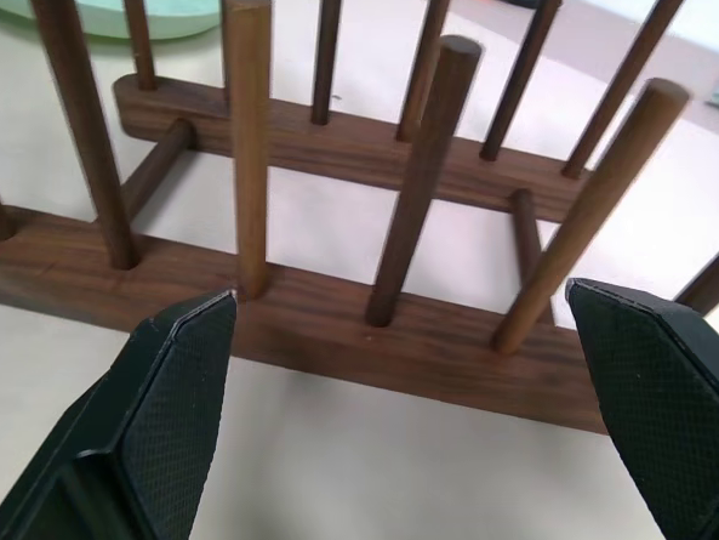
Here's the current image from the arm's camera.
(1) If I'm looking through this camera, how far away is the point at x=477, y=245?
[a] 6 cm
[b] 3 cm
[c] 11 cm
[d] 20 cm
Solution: d
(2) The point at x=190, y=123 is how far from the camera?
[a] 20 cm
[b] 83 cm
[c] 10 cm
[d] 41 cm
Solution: a
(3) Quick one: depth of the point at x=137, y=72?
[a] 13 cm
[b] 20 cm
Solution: b
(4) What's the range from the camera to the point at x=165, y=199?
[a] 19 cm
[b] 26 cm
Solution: a
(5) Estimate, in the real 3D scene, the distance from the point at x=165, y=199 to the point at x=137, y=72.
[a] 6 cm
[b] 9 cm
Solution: a
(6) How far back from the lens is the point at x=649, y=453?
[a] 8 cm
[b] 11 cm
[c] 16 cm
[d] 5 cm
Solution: a
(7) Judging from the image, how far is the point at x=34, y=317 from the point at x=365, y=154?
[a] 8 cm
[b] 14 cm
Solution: b
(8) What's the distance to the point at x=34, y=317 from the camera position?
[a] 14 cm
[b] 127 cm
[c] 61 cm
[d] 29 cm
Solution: a
